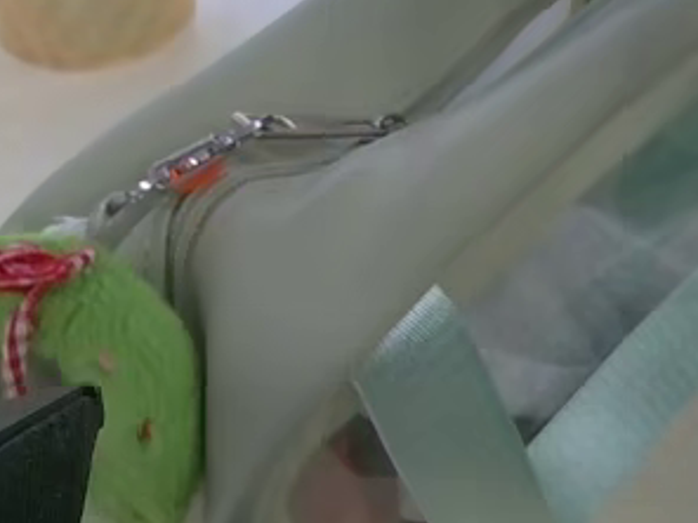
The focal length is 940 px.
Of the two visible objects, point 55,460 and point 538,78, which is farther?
point 538,78

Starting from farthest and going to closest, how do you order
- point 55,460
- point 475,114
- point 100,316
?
point 475,114, point 100,316, point 55,460

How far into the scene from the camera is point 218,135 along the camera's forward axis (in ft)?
0.56

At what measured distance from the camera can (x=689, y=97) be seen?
205 mm

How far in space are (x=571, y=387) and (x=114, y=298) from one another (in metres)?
0.12

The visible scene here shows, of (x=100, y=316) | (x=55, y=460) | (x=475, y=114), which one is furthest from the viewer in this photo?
(x=475, y=114)

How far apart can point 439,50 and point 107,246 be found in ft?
0.29

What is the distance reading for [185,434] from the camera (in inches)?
5.82

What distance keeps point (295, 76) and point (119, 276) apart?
0.205 ft

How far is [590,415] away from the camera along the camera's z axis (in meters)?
0.21

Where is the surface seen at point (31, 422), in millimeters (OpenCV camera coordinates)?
(-29, 15, 83)

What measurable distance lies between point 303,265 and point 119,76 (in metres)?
0.32

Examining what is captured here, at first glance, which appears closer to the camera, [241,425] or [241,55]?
[241,425]

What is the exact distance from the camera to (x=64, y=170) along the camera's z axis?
16.9 centimetres

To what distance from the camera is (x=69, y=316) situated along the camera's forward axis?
14.4 cm

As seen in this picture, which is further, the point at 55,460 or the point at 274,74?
the point at 274,74

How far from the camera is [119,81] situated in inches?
17.30

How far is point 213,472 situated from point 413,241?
5.1cm

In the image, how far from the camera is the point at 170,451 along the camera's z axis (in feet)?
0.48

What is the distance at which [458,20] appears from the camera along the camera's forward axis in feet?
0.69

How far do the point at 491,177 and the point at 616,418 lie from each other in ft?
0.26

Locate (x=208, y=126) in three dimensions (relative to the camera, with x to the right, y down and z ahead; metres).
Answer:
(-0.026, -0.025, 0.178)

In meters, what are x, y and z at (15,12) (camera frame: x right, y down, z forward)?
(-0.153, -0.114, 0.434)
